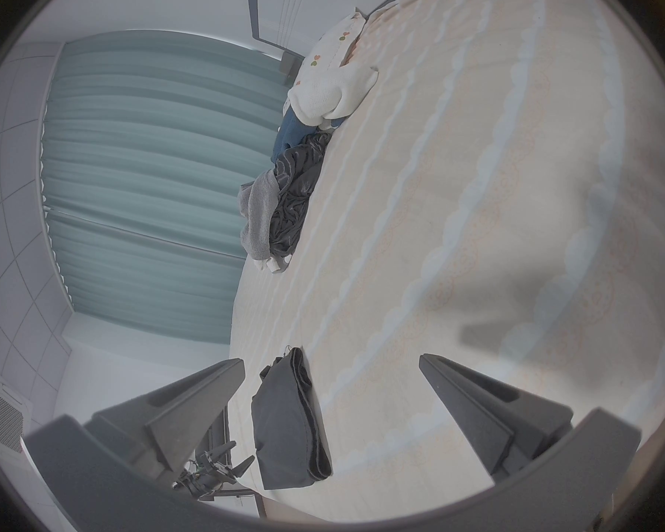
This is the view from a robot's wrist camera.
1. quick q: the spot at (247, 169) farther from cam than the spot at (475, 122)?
yes
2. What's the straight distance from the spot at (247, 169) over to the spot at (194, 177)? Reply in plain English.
The straight-line distance between the spot at (247, 169) and the spot at (194, 177) is 436 millimetres.
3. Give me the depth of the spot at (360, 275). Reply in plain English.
The depth of the spot at (360, 275) is 203 millimetres.
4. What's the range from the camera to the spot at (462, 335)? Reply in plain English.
In camera coordinates, the spot at (462, 335) has a depth of 102 millimetres.
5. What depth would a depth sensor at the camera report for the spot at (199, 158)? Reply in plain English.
The camera sees the spot at (199, 158) at a depth of 1165 millimetres.
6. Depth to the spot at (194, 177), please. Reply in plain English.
In this image, the depth of the spot at (194, 177) is roughly 1232 millimetres.
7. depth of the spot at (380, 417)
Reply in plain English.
Seen from the camera, the spot at (380, 417) lies at a depth of 134 millimetres.
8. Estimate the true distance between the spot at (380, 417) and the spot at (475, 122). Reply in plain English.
Measured in 3D, the distance from the spot at (380, 417) to the spot at (475, 122) is 252 millimetres.
